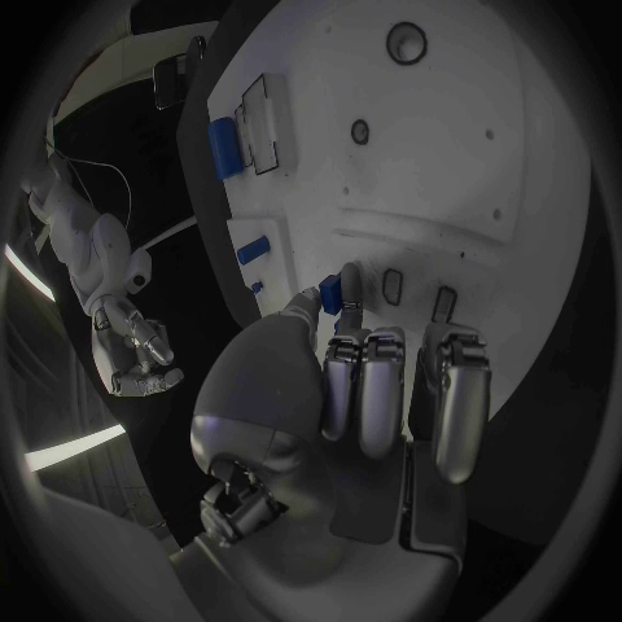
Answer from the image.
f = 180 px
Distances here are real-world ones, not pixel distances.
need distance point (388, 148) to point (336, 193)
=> Just about 0.045 meters.
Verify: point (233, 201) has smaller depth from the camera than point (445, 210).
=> No.
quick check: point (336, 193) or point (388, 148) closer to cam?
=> Going with point (388, 148).
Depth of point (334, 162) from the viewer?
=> Depth: 0.100 meters.
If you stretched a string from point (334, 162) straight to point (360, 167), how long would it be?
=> My estimate is 0.020 meters.
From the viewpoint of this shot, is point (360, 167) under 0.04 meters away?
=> No.
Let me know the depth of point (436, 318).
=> Depth: 0.098 meters.
